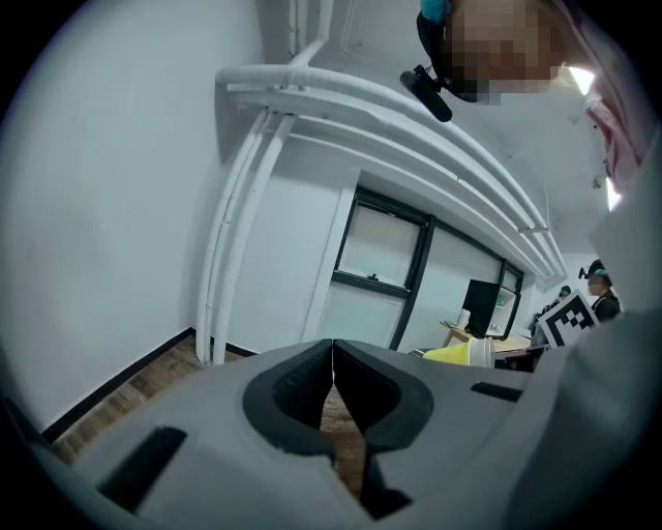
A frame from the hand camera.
If you measured from the camera, would the point at 412,208 or the point at 276,258 be closer? Return JSON.
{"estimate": "point at 276,258"}
Camera-to-point at 251,271 range in inches? Return JSON.
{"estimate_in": 43.9}
How far is the point at 240,131 from where the picture was taken in inches? Return JSON.
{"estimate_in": 40.5}
Now find how far the point at 251,271 is from the point at 276,258. Answer in inches. Return JSON.
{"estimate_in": 8.7}
I'm checking: the point at 427,283 further than 40 inches from the camera? Return JSON.
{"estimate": true}
how far between the point at 427,283 and the point at 240,131
Answer in inches. Return JSON.
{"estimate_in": 94.7}
